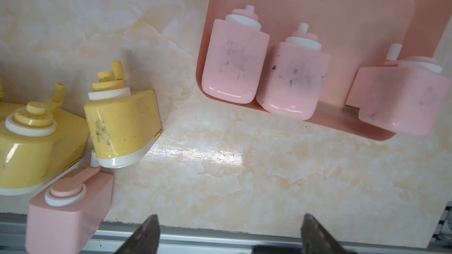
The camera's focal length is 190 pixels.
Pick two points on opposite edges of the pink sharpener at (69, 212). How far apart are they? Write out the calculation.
True size ≈ 7.6 cm
Opposite edges: (50, 186), (88, 239)
Size in the image = sqrt((88 - 50)^2 + (239 - 186)^2) = 65 px
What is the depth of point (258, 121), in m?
0.27
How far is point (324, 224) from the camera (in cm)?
32.4
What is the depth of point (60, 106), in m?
0.23
